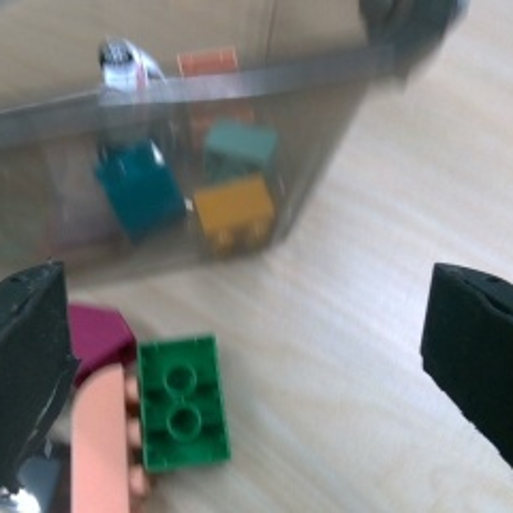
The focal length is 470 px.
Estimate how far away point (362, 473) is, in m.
0.186
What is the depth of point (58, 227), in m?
0.164
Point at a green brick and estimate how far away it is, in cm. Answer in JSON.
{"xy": [182, 405], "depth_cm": 17.8}
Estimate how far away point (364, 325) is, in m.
0.213
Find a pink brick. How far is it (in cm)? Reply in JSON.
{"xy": [101, 449], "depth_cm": 16.3}
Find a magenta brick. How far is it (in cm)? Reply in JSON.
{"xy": [99, 334], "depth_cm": 18.2}
